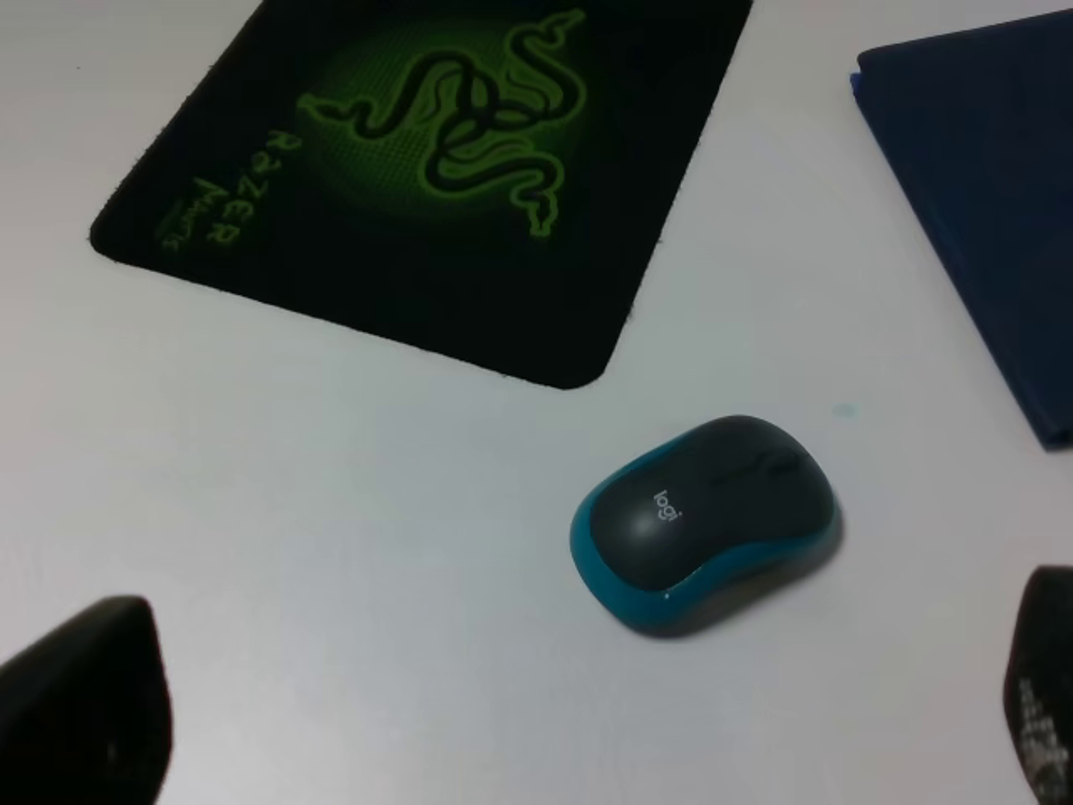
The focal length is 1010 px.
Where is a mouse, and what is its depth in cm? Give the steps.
Position in the image: (704, 519)
Edges: (586, 583), (814, 461)
Apparent size = √((814 - 586)² + (583 - 461)²) = 259 px
Real size ≈ 9.3 cm
Distance from the camera = focal length · real size / apparent size = 1010 · 9.3 / 259 = 36.3 cm
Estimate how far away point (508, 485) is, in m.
0.389
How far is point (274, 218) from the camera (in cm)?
46.5
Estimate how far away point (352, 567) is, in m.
0.375
